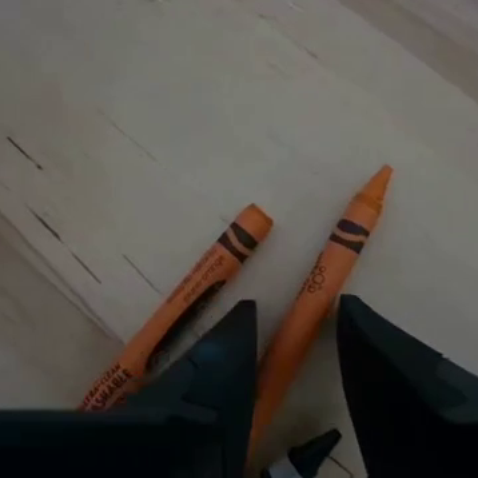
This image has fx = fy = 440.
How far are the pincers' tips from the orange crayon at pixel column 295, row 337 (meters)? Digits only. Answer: 0.014
